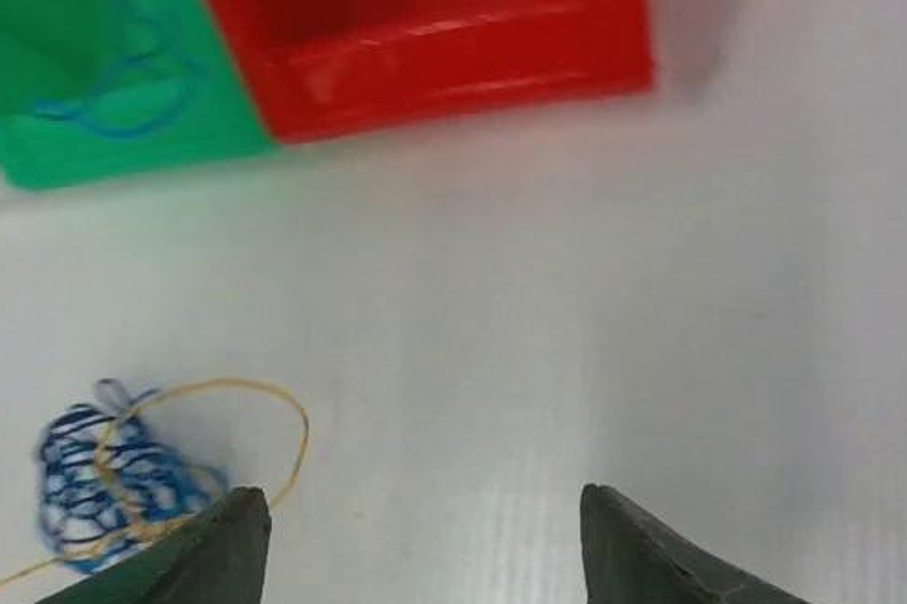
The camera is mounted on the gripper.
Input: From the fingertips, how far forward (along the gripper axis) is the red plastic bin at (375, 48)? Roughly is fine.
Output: around 14 cm
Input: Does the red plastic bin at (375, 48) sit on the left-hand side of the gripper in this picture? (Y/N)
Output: Y
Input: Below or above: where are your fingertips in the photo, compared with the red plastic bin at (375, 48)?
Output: below
